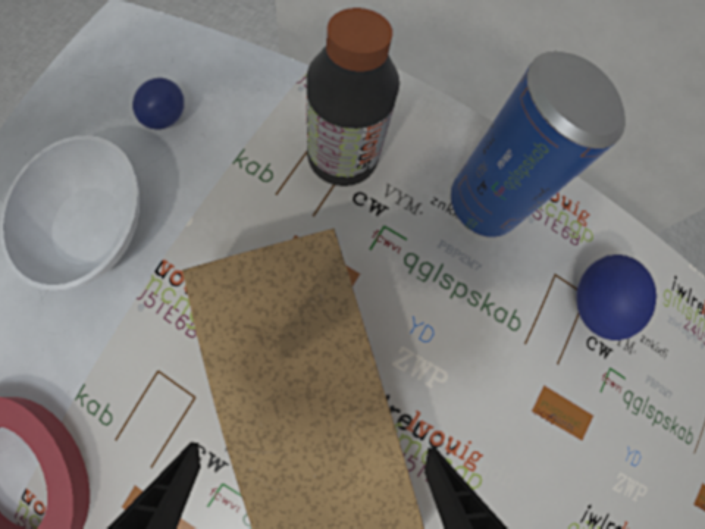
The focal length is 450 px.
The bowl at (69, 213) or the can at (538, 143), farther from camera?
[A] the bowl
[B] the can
[A] the bowl

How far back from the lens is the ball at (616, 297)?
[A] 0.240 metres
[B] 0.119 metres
[A] 0.240 metres

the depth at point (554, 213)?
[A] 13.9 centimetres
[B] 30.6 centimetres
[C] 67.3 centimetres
[B] 30.6 centimetres

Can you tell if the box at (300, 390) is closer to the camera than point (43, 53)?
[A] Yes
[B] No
[A] Yes

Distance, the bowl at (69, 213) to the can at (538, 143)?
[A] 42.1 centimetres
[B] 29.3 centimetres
[B] 29.3 centimetres

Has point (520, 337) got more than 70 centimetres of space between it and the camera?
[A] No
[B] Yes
[A] No

